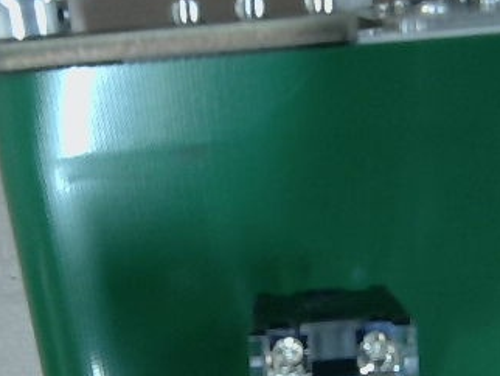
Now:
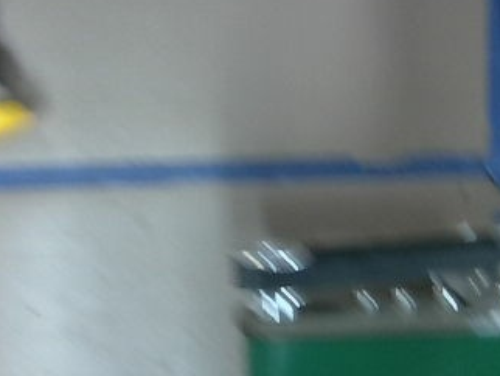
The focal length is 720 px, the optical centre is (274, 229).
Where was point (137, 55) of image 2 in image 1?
out of view
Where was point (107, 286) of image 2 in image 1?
out of view
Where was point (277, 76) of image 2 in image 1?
out of view
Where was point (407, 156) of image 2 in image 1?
out of view
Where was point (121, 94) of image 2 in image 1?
out of view
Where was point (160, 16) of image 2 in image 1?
out of view
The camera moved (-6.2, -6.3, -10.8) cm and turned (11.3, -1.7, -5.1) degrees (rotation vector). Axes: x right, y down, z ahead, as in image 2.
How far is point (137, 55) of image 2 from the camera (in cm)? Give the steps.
Match in image 1: out of view, so can't triangulate
Estimated depth ≈ 30.8 cm
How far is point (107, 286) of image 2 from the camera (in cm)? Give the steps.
Match in image 1: out of view, so can't triangulate
Estimated depth ≈ 32.3 cm
